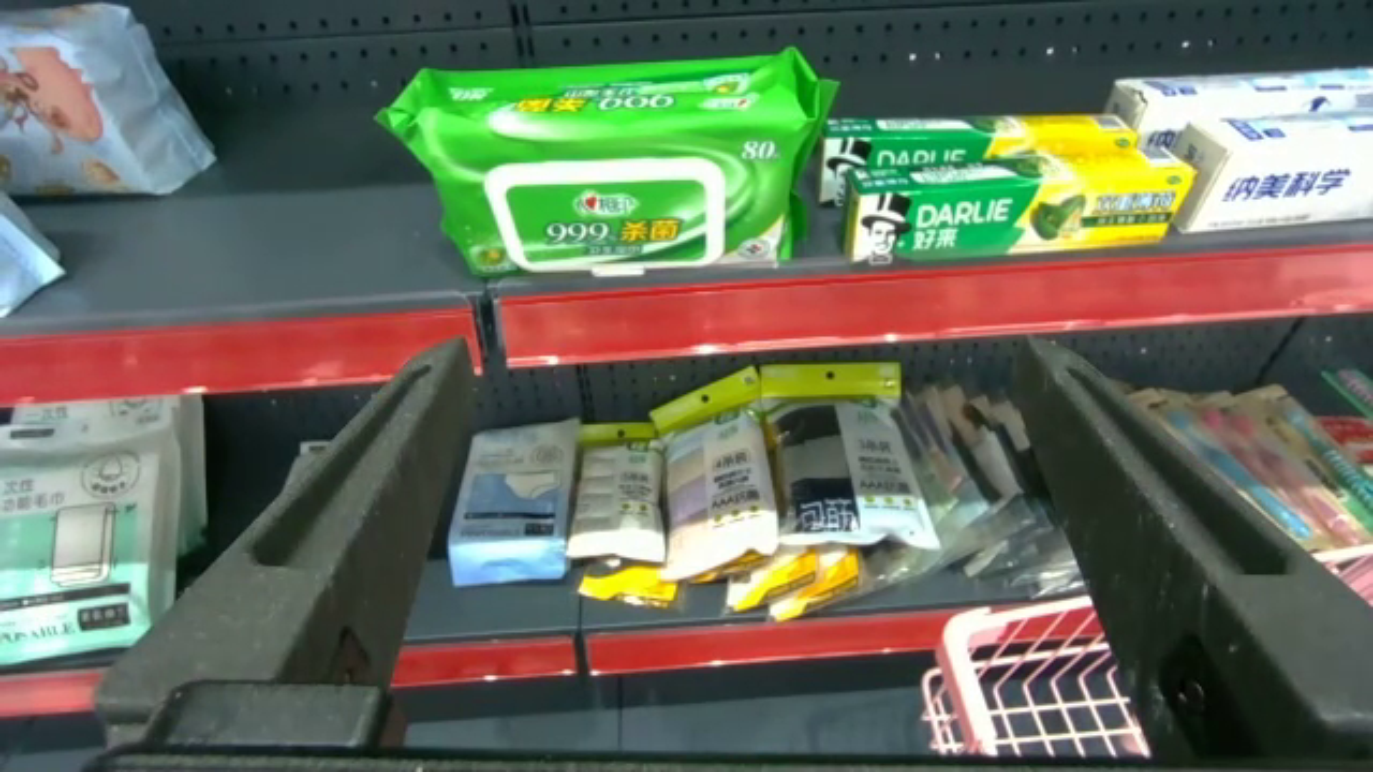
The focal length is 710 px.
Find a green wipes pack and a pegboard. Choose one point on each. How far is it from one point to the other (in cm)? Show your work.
Green wipes pack: at (616, 168), depth ≈ 33.1 cm
Pegboard: at (1204, 357), depth ≈ 87.8 cm
Offset across the image ≈ 68.0 cm
Depth offset = 87.8 - 33.1 = 54.7 cm
Straight-line distance = sqrt(offset across the image^2 + depth offset^2) = sqrt(68.0^2 + 54.7^2) = 87.3 cm
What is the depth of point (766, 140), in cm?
32.6
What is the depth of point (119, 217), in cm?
47.7
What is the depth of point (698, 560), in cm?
69.5
